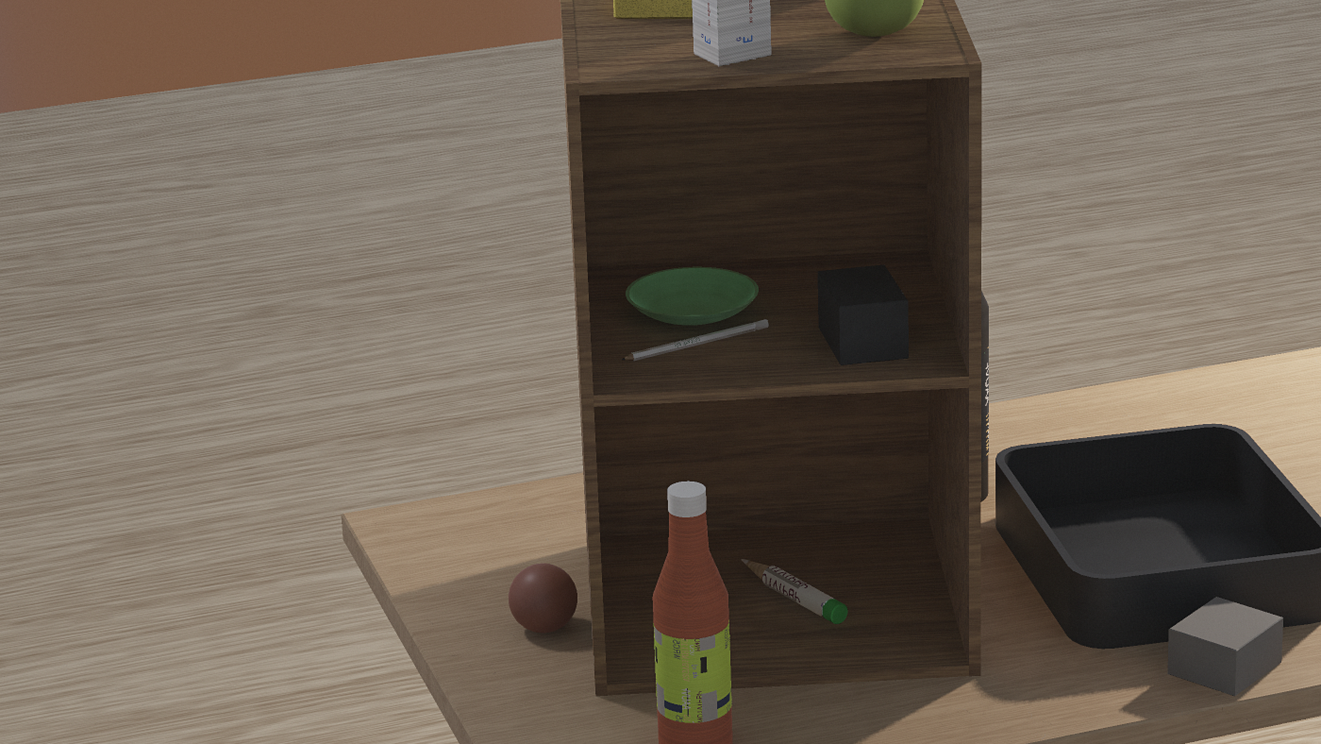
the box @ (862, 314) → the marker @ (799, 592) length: 1 foot
